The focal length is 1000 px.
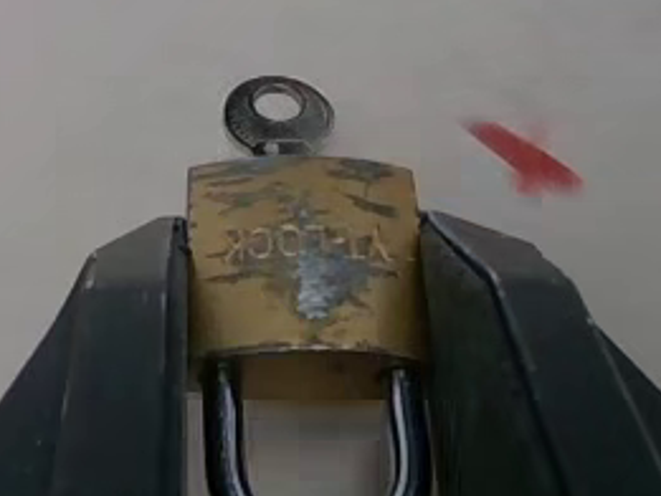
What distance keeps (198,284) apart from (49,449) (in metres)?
0.03

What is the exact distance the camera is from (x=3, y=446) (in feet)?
0.22

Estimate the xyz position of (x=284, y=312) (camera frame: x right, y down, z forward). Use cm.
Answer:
(-0.4, 0.6, 9.0)

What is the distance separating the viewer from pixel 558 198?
0.423 ft

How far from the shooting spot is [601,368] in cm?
7.2

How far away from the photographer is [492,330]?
77mm

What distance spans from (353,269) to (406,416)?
0.01 m

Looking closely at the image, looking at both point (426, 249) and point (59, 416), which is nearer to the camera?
point (59, 416)

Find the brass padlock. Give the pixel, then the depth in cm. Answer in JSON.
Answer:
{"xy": [307, 254], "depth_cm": 9.4}

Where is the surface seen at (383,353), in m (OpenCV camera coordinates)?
(0.005, 0.009, 0.091)

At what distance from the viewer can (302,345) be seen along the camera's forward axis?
0.09m

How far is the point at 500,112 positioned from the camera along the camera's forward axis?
0.442ft

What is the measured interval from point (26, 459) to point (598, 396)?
0.128ft

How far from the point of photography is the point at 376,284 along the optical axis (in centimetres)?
9.3

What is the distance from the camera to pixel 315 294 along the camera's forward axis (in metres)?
0.09
